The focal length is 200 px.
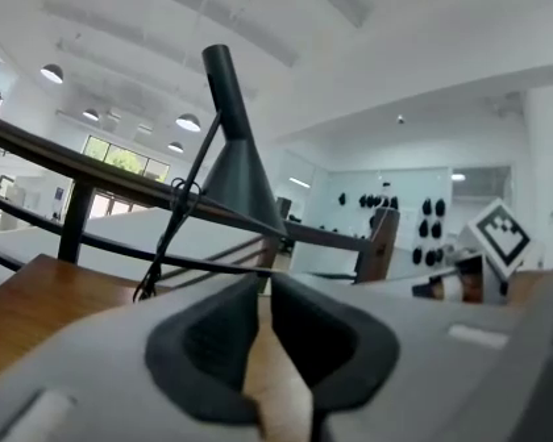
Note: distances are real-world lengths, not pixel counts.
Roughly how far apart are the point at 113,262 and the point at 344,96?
10.071 feet

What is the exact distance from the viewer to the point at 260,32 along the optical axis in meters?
2.42

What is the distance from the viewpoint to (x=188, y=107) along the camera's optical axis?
5.08 meters

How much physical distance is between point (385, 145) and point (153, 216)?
4.17 meters

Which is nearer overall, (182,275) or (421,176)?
(182,275)

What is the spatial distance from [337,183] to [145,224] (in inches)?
156.76

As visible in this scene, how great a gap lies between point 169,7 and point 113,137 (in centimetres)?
552.9

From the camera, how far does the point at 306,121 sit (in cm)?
239.9

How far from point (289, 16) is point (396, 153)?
10.152ft

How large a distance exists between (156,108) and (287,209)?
6.25 metres

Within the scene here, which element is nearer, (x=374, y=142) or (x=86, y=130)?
(x=374, y=142)

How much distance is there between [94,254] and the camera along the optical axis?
155.8cm

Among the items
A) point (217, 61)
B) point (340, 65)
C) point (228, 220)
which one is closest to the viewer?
point (217, 61)

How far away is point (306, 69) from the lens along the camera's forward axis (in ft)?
8.95

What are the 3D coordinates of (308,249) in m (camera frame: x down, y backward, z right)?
(0.675, -4.764, 0.757)

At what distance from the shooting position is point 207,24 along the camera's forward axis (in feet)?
7.36

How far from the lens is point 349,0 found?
1.50m

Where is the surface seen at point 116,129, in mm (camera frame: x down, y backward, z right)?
(-2953, -5180, -5630)

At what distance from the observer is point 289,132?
106.24 inches

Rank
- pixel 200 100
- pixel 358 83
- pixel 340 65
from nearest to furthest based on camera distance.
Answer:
pixel 358 83 < pixel 340 65 < pixel 200 100

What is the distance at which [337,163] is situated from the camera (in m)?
4.54

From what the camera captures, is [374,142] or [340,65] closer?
[340,65]

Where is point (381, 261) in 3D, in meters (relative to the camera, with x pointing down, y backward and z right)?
(0.330, -1.480, 0.797)
